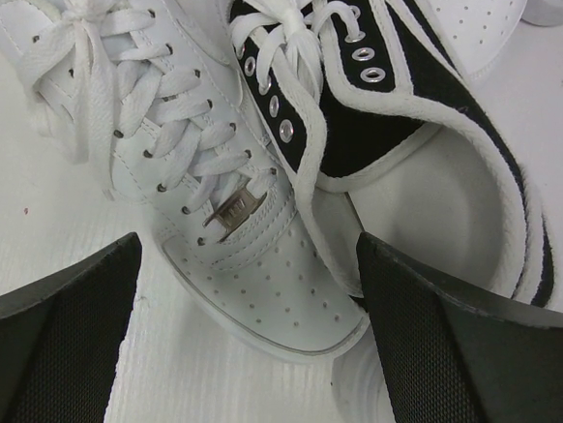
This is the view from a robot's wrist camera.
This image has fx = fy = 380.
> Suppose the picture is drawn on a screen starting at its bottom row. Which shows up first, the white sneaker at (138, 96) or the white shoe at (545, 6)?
The white sneaker.
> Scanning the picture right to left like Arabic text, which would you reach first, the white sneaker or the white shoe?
The white shoe.
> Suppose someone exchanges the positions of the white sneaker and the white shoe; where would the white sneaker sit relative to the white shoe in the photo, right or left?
Right.
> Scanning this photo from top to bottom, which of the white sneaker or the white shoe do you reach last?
The white sneaker.
